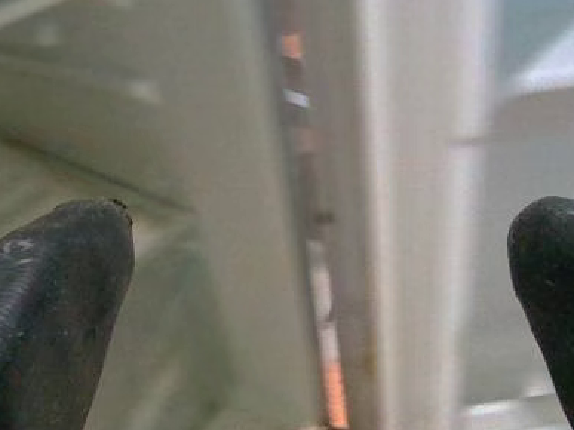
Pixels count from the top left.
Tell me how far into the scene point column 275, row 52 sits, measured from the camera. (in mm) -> 310
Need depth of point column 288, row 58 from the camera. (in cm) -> 31.1
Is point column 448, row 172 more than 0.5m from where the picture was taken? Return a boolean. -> False
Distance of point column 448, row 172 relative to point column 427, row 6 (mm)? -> 70
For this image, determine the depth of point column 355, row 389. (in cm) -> 49.0
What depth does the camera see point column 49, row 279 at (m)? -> 0.069
